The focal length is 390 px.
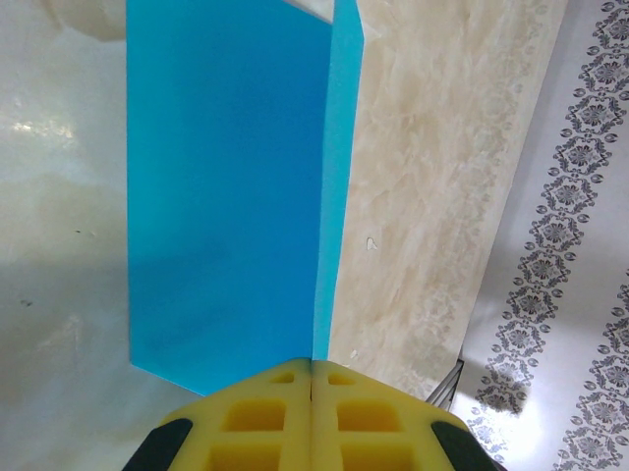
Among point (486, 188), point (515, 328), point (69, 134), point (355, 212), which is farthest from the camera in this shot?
point (515, 328)

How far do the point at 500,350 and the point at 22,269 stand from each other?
694 millimetres

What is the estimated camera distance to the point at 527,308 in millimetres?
609

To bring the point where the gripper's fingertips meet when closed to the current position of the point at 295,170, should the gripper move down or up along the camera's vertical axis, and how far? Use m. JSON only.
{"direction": "up", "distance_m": 0.050}

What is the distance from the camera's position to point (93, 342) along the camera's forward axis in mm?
95

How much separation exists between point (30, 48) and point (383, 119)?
14.6 cm

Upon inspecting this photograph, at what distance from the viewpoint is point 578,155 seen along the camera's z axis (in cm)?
56.5

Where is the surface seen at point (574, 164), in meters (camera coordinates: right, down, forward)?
(0.396, -0.111, 0.568)

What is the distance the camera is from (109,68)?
0.263 feet

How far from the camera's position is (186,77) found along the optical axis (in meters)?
0.08

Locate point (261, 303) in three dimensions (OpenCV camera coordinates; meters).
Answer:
(-0.012, 0.017, 0.099)

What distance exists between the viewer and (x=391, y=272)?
25.3cm

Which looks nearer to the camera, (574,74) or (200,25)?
(200,25)

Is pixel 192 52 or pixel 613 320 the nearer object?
pixel 192 52

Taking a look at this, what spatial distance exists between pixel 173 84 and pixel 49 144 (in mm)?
28

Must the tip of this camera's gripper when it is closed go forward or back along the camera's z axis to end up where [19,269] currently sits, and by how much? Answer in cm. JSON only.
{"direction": "back", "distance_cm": 1.7}

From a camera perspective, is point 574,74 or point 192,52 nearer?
point 192,52

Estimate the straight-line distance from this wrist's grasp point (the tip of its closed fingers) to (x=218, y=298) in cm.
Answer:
3.1

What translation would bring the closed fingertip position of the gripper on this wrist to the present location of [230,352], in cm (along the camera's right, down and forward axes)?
(-2.2, -0.4, 1.0)

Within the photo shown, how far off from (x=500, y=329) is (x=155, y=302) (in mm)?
653

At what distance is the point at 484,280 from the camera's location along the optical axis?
645mm

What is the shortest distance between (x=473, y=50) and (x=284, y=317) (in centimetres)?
24.8

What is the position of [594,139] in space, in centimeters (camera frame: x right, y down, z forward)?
(41.5, -14.4, 55.5)

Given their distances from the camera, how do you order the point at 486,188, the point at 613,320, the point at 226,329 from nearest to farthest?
the point at 226,329, the point at 486,188, the point at 613,320

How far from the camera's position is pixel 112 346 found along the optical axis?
99 millimetres

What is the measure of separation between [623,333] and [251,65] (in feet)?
2.20

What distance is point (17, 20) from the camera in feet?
0.22
